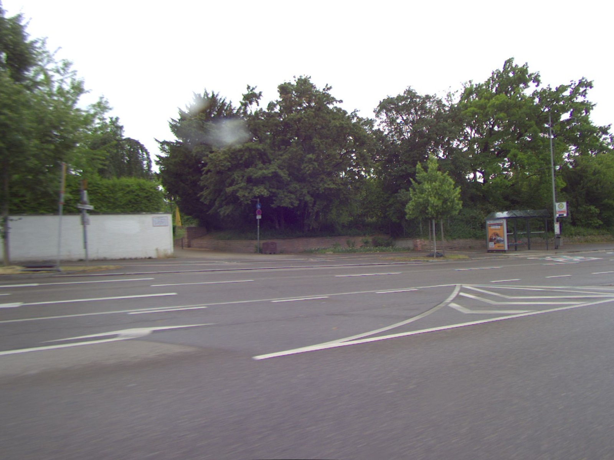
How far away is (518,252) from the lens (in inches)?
925

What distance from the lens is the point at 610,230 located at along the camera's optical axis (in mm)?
41377

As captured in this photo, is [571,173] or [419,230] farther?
[571,173]

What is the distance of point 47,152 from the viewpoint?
1334 cm

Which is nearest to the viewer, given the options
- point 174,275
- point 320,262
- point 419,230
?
point 174,275

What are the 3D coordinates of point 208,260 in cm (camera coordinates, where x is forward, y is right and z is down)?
(1642, -431, 130)

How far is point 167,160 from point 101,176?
11453 mm

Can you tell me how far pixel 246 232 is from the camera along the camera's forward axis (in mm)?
28674

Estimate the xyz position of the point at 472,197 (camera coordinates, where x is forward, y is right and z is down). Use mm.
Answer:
(35948, 15549, -2944)

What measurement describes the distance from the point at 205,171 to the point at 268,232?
889cm

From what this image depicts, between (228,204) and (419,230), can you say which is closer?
(228,204)

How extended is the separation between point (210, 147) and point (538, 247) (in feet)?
82.3

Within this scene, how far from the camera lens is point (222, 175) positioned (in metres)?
27.4

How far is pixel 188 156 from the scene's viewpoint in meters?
31.0

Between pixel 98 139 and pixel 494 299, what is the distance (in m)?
22.7

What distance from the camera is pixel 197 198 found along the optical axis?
3203 centimetres

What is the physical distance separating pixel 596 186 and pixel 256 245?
122ft

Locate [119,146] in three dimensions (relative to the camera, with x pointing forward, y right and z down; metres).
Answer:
(23.55, -11.82, -5.08)

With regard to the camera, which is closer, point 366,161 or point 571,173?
point 366,161

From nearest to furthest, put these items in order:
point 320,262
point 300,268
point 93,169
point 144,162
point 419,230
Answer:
point 300,268
point 320,262
point 93,169
point 144,162
point 419,230

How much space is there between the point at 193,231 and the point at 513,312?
3063 centimetres

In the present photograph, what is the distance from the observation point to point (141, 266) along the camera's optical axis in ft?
44.5

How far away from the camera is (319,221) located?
32518mm
